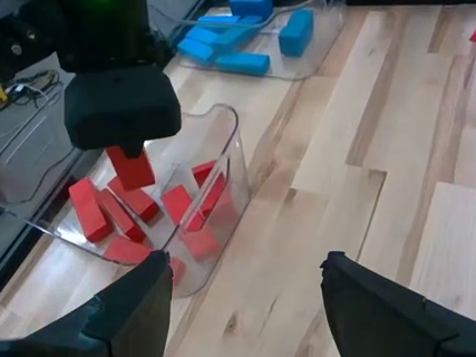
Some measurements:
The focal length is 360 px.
Which side would I find the red block @ column 96, row 228 on relative to my fingers, left or right?
=> Left, that's it.
Advance the TCP 68 centimetres along its approach direction: would it remain short of the red block @ column 96, row 228? Return a boolean.
=> false
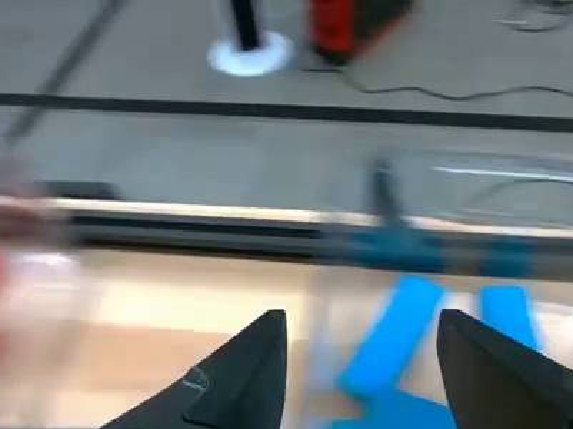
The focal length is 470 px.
Which side would I find the blue block @ column 380, row 359 on relative to my fingers, left or right?
=> Right, that's it.
Advance the TCP 30 centimetres along its approach direction: would it remain short of the blue block @ column 380, row 359? Return a boolean.
=> false
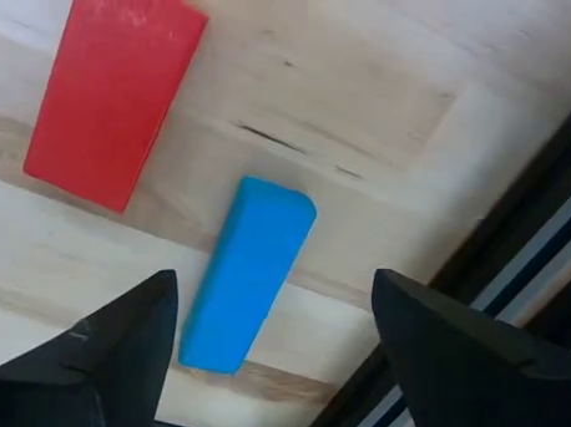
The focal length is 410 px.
Which side would I find the red block @ column 130, row 37 on relative to my fingers, left or right?
=> Left, that's it.
Advance the TCP 0.7 centimetres along its approach direction: would it remain short of the blue block @ column 271, row 213? Return a boolean.
=> true
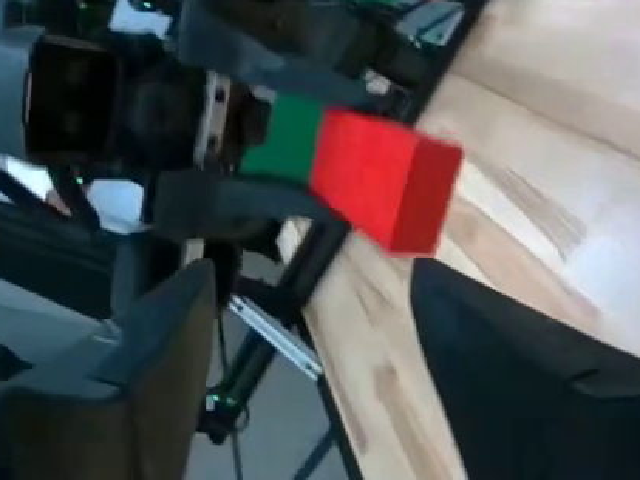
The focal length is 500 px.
Which side would I find the red block @ column 384, row 172 on relative to my fingers, left or right?
=> Right, that's it.
Advance the TCP 1.4 centimetres along its approach direction: would it remain short of the red block @ column 384, row 172? Return a boolean.
=> true
